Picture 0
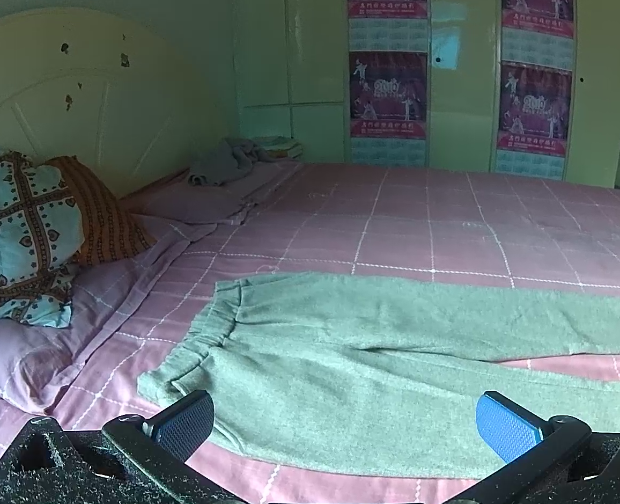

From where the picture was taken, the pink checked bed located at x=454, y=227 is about 90.9 cm away.
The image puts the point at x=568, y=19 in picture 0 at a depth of 141.8 cm.
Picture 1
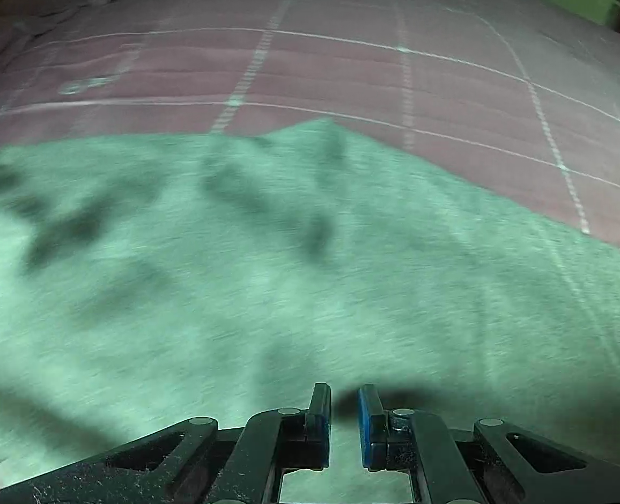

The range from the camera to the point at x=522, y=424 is 15.9 cm.
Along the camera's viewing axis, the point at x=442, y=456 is 7.2 cm out.
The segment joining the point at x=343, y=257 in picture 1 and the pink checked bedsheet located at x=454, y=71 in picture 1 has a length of 30.8 cm.
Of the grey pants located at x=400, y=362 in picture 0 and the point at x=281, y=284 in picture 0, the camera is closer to the grey pants located at x=400, y=362 in picture 0.
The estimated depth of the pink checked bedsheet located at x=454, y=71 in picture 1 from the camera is 39.3 cm.
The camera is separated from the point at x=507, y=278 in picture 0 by 68.5 cm.
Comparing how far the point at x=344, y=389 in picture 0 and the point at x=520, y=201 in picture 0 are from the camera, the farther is the point at x=520, y=201 in picture 0.
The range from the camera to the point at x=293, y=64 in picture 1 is 37.0 cm.
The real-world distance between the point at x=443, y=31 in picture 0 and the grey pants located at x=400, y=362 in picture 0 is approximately 171.7 cm.
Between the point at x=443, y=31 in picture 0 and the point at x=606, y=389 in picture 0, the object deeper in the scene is the point at x=443, y=31 in picture 0.
